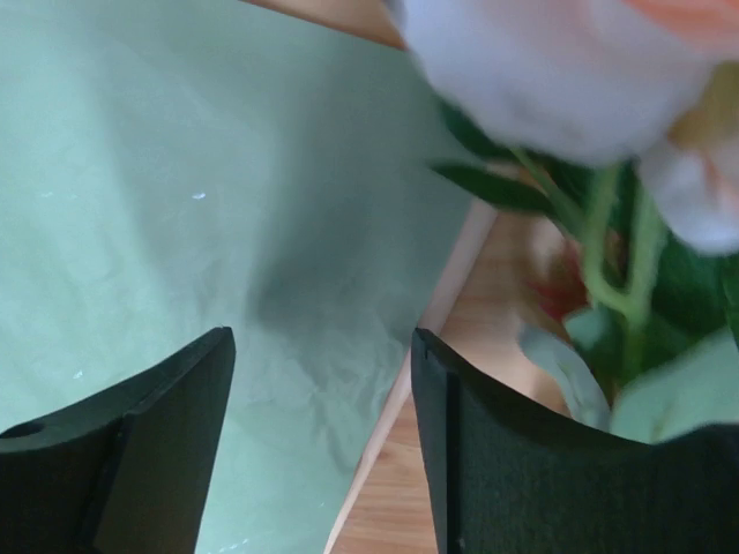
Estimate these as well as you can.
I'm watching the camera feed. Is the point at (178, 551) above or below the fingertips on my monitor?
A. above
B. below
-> B.
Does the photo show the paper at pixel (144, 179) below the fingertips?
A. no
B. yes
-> A.
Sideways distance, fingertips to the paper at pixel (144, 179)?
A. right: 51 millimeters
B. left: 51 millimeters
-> B.
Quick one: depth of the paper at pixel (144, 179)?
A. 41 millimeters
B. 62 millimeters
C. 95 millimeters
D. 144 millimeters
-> D.
